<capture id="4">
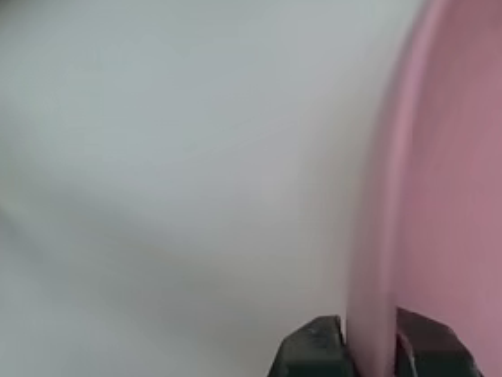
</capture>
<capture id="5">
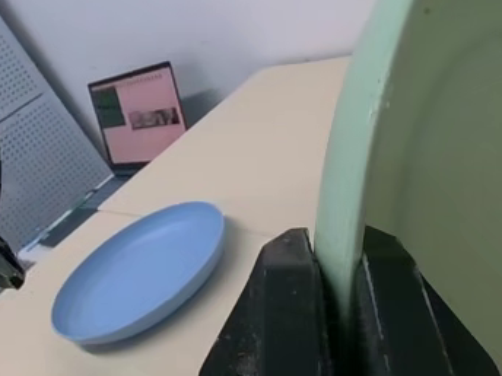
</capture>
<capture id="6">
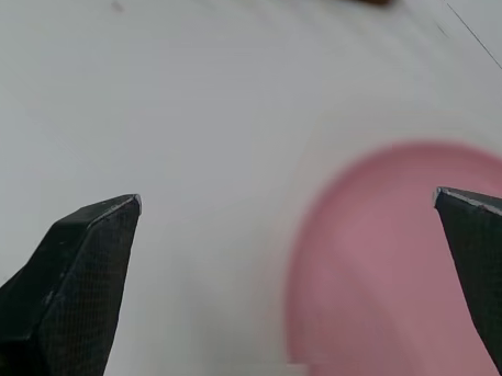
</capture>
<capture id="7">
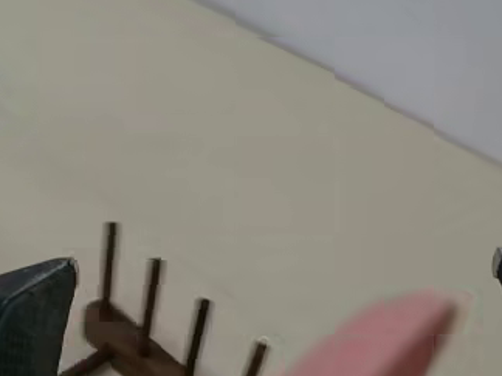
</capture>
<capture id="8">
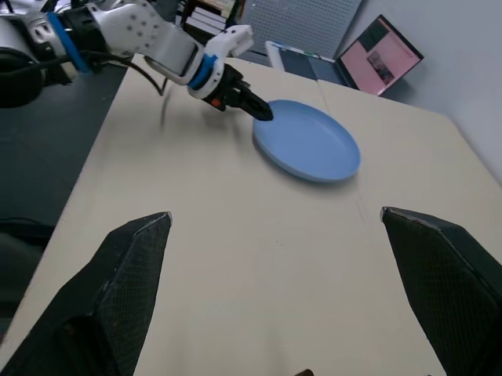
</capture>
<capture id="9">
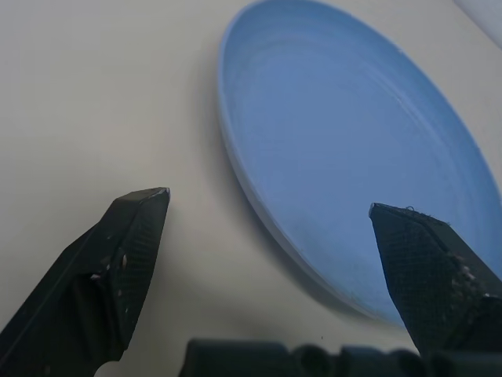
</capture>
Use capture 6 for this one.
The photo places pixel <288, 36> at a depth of 0.28 m.
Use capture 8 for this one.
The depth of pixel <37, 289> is 0.27 m.
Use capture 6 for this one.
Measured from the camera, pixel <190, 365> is 0.17 m away.
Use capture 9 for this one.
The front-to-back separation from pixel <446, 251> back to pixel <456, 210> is 0.13 m.
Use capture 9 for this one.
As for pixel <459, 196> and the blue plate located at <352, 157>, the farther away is pixel <459, 196>.
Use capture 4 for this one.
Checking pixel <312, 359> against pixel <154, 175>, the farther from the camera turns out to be pixel <154, 175>.
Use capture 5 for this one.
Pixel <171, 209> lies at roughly 0.63 m from the camera.
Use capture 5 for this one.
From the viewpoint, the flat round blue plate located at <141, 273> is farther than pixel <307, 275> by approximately 0.49 m.
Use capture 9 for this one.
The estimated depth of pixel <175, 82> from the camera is 0.14 m.
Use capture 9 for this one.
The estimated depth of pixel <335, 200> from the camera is 0.14 m.
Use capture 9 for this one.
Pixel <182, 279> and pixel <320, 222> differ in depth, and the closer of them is pixel <182, 279>.
